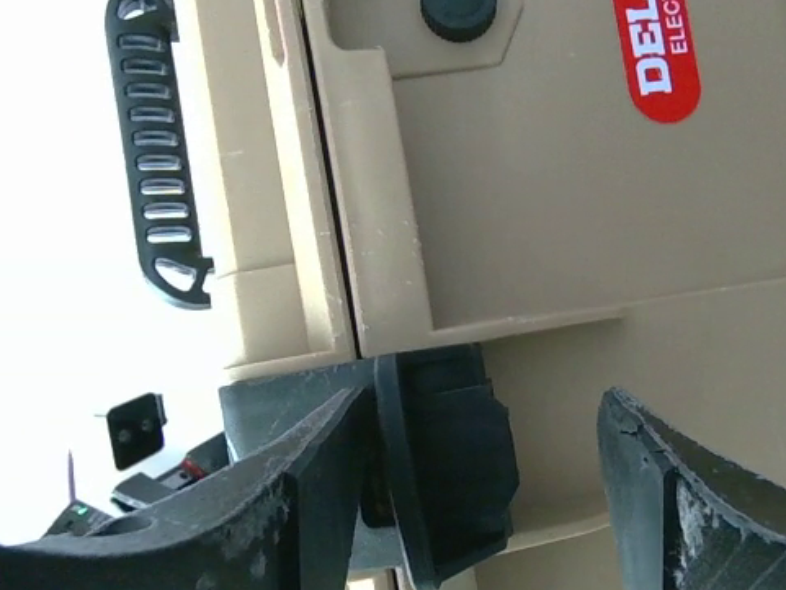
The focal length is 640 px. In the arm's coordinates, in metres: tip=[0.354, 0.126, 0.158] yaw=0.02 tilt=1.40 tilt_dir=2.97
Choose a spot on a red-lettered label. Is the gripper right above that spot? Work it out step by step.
Red-lettered label: at (660, 62)
Going straight down, the gripper lands at: (479, 401)
Offset right in the picture ≈ -0.100 m (measured parallel to the ground, though from here the point appears right of the landing spot)
Offset up in the picture ≈ 0.041 m
Picture right, in the arm's axes = (cos(yaw), sin(yaw)) = (cos(0.02), sin(0.02)) = (1.000, 0.020)
Picture up, in the arm's axes = (-sin(yaw), cos(yaw)) = (-0.020, 1.000)
Move = offset right × picture right + offset up × picture up = -0.100 × (1.000, 0.020) + 0.041 × (-0.020, 1.000) = (-0.101, 0.039) m
Target = tip + move = (0.354, 0.126) + (-0.101, 0.039) = (0.253, 0.165) m
Distance to move = √((-0.101)² + 0.039²) = 0.108 m
Lined up (within 0.02 m)? 0.108 ≥ 0.02, so no
